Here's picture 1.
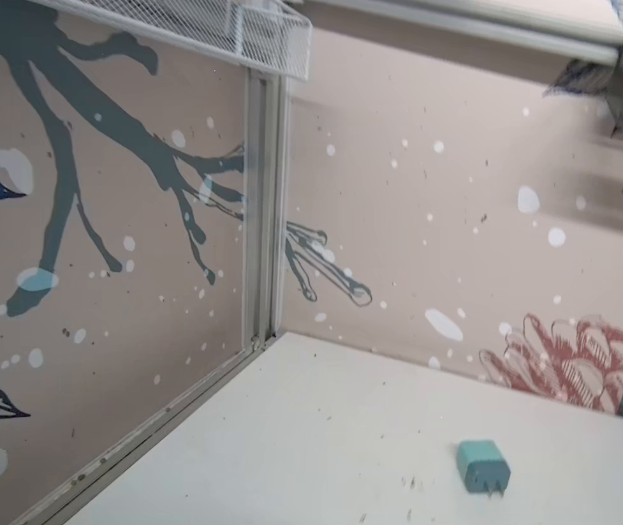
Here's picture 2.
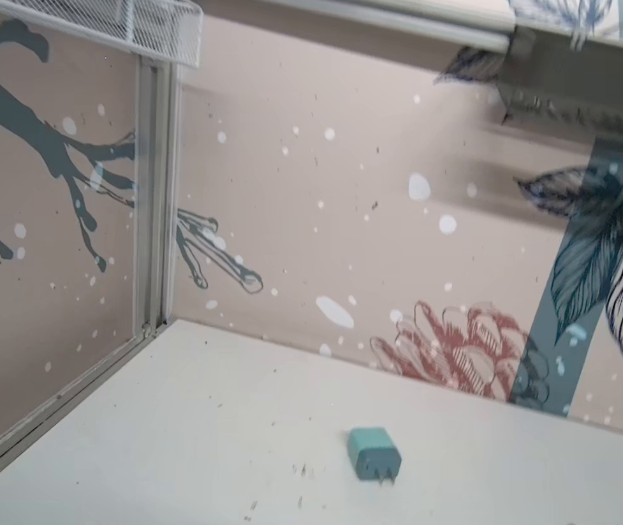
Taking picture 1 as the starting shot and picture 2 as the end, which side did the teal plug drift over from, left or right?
right
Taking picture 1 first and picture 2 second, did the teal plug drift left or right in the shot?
left
